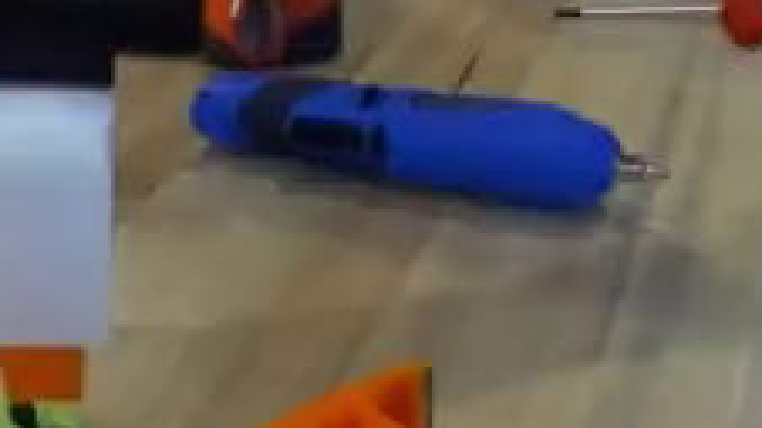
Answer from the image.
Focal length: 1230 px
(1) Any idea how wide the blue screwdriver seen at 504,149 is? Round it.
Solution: 4 cm
